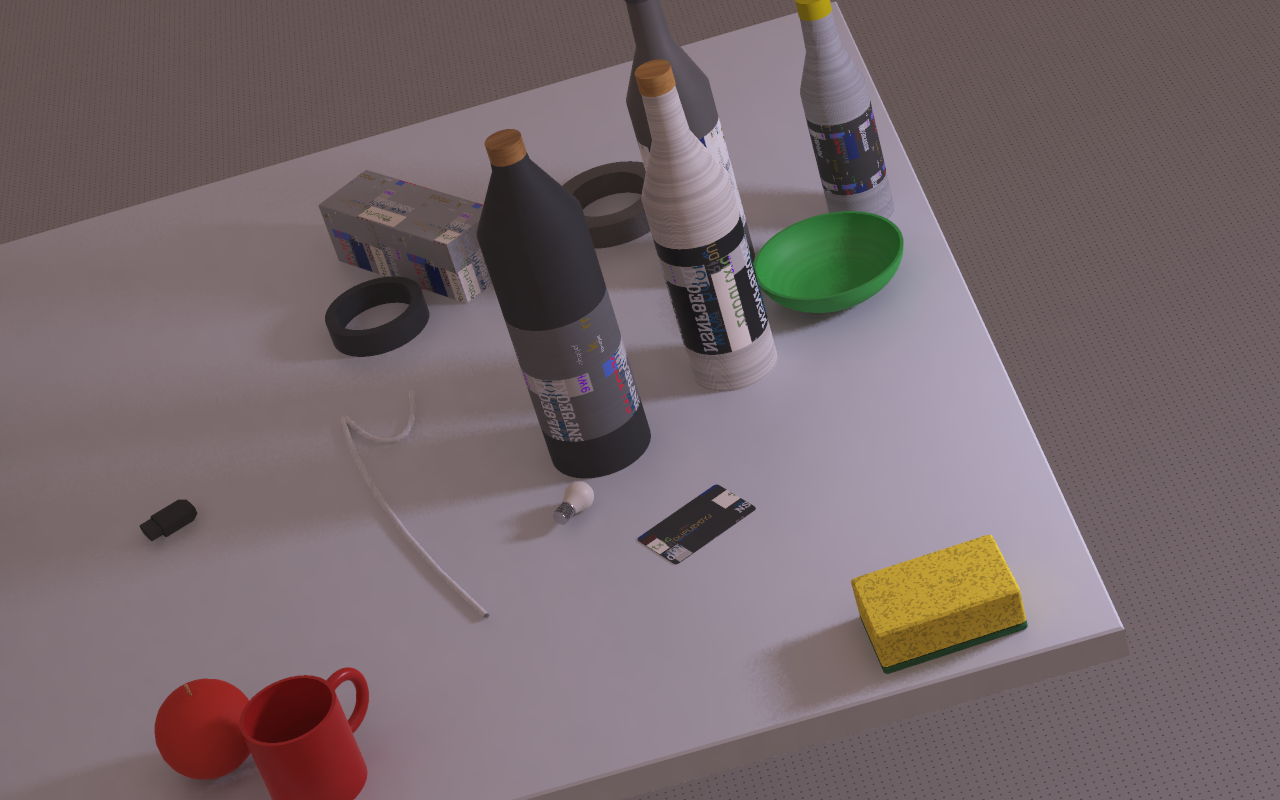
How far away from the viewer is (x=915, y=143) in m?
4.281

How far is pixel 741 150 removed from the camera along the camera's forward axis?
2.642 metres

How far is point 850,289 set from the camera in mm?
2394

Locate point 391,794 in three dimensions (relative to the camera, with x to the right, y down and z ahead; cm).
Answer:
(-18.6, 29.5, 201.4)

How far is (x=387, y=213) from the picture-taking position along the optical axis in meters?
2.575

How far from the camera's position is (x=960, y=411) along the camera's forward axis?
2.219 metres

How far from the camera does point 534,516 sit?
2247 millimetres

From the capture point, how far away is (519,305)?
2.174 metres

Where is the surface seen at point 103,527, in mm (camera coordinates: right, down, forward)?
(-476, 113, 2390)

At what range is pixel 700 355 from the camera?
7.574ft

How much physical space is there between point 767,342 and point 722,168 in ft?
0.554

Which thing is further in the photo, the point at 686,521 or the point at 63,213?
the point at 63,213

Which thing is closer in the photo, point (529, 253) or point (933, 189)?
point (529, 253)

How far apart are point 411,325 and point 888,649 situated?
0.711 metres

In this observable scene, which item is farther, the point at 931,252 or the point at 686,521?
the point at 931,252

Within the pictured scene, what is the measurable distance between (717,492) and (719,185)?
0.830 ft

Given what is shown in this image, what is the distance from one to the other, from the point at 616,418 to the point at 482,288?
352 mm
